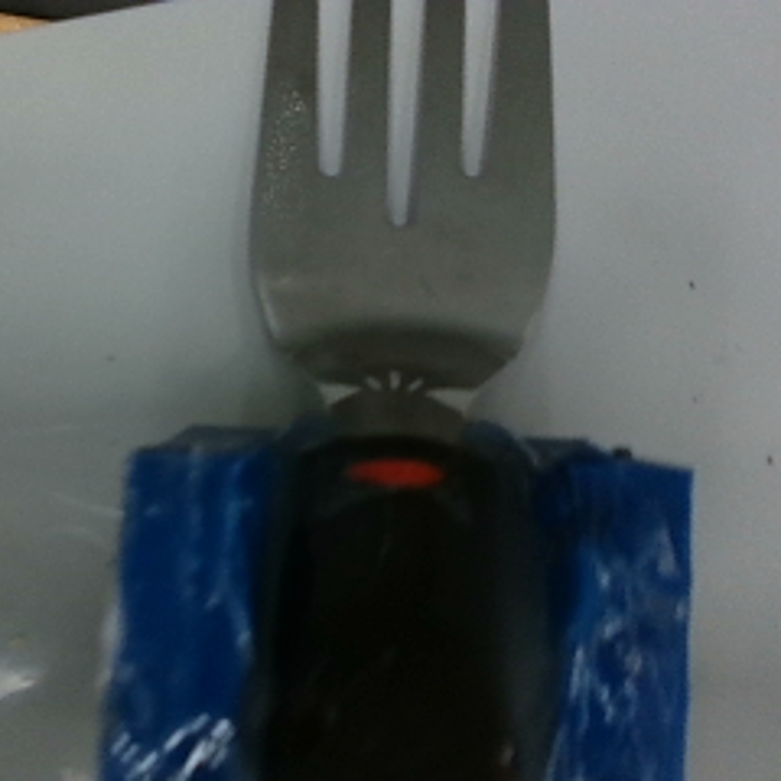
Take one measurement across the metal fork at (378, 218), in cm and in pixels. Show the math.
Actual span ≈ 4.2 cm
Edges: (255, 218), (551, 218)
Span in pixels = 551 - 255 = 296 px
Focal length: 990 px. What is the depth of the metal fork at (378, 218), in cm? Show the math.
Distance = focal length * actual span / span in pixels = 990 * 4.2 / 296 = 14.0 cm
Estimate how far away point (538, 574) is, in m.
0.087
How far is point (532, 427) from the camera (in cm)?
13.2
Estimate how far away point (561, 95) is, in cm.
14.8
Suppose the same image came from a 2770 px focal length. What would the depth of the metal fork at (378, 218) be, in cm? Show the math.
Distance = focal length * actual span / span in pixels = 2770 * 4.2 / 296 = 39.3 cm
